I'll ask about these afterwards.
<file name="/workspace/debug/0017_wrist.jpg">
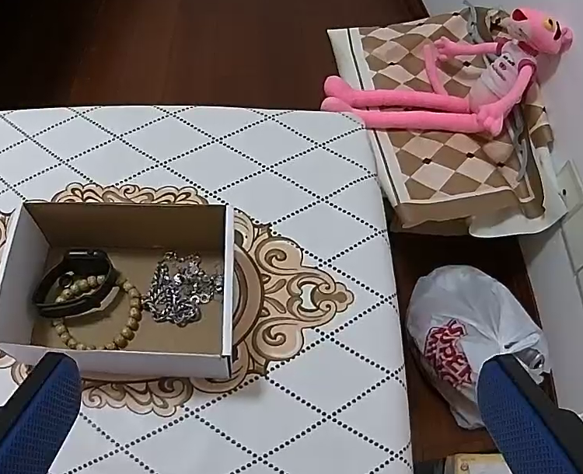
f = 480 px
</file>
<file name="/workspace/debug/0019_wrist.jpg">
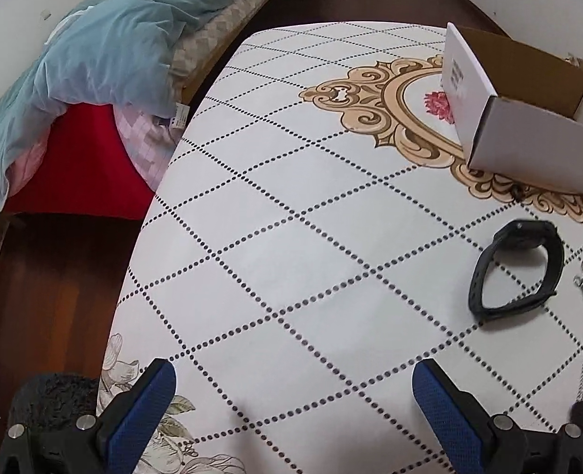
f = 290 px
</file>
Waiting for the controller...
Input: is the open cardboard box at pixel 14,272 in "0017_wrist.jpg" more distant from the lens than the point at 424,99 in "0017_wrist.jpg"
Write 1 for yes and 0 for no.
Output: 0
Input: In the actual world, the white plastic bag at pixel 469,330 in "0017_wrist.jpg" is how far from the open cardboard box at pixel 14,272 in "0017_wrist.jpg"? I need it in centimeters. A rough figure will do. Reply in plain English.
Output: The straight-line distance between the white plastic bag at pixel 469,330 in "0017_wrist.jpg" and the open cardboard box at pixel 14,272 in "0017_wrist.jpg" is 62 cm.
